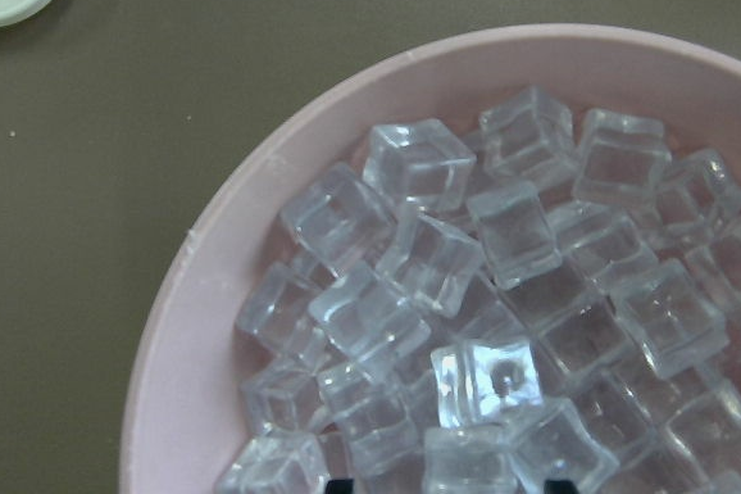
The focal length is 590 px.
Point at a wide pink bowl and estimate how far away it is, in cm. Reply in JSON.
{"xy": [183, 429], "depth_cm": 15.0}
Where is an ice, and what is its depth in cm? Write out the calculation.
Pixel: (419, 166)
Opposite edges: (367, 161), (472, 167)
Span in the image = sqrt((472 - 367)**2 + (167 - 161)**2) = 105 px
Real span ~ 3.0 cm
Depth = focal length * real span / span in the image = 590 * 3.0 / 105 = 16.9 cm
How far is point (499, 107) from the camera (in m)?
0.169
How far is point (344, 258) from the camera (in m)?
0.170
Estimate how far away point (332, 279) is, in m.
0.171
